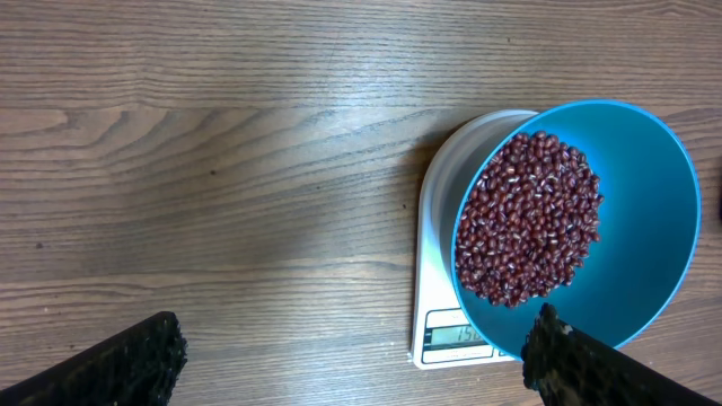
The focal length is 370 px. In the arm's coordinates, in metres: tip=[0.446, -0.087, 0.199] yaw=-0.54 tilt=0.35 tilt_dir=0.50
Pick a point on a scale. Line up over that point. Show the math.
Scale: at (447, 343)
Where the gripper would land: (313, 206)
Gap right in the image ≈ 0.113 m
Gap up in the image ≈ -0.120 m
Image right, in the arm's axes = (cos(yaw), sin(yaw)) = (cos(-0.54), sin(-0.54)) = (0.858, -0.514)
Image up, in the arm's axes = (-sin(yaw), cos(yaw)) = (0.514, 0.858)
Move = gap right × image right + gap up × image up = 0.113 × (0.858, -0.514) + (-0.120) × (0.514, 0.858) = (0.035, -0.161) m
Goal = tip + move = (0.446, -0.087) + (0.035, -0.161) = (0.481, -0.248) m
Distance to move = √(0.035² + (-0.161)²) = 0.165 m
Lined up to begin with (within 0.02 m)? 0.165 ≥ 0.02, so no
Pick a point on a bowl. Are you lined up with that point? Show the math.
Bowl: at (621, 292)
Where the gripper would land: (313, 206)
Gap right in the image ≈ 0.215 m
Gap up in the image ≈ -0.053 m
Image right, in the arm's axes = (cos(yaw), sin(yaw)) = (cos(-0.54), sin(-0.54)) = (0.858, -0.514)
Image up, in the arm's axes = (-sin(yaw), cos(yaw)) = (0.514, 0.858)
Move = gap right × image right + gap up × image up = 0.215 × (0.858, -0.514) + (-0.053) × (0.514, 0.858) = (0.157, -0.156) m
Goal = tip + move = (0.446, -0.087) + (0.157, -0.156) = (0.603, -0.243) m
Distance to move = √(0.157² + (-0.156)²) = 0.221 m
Lined up (within 0.02 m)? 0.221 ≥ 0.02, so no
